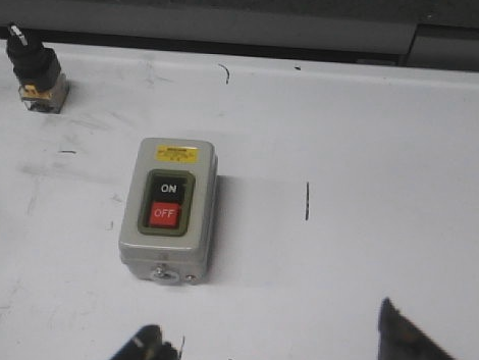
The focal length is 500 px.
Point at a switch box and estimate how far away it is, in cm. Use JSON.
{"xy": [164, 240], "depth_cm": 33.1}
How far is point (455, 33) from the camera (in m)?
0.467
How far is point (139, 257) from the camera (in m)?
0.338
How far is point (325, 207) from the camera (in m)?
0.409
